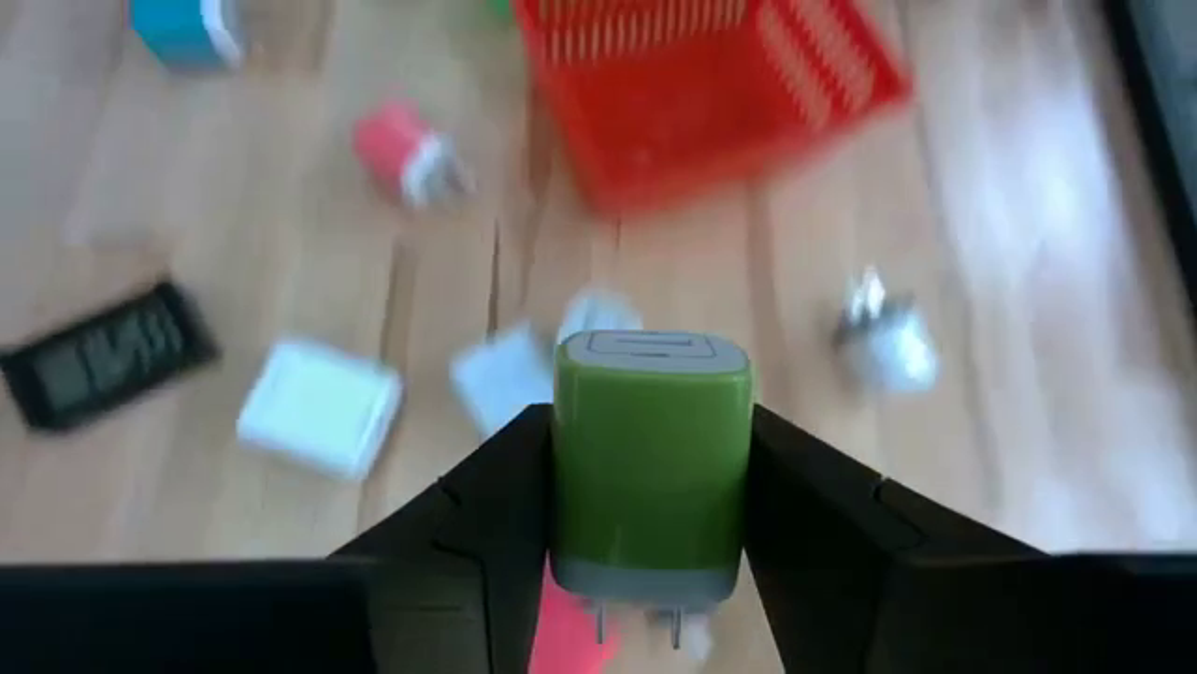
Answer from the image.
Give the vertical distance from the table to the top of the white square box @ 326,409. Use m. roughly 0.025 m
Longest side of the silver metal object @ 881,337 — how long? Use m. roughly 0.056 m
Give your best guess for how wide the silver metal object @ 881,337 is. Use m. roughly 0.036 m
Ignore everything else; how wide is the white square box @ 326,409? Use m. roughly 0.049 m
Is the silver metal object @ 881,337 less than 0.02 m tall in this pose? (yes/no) no
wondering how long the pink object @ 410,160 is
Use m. roughly 0.045 m
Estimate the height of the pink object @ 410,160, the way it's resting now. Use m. roughly 0.032 m
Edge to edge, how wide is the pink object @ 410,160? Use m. roughly 0.032 m
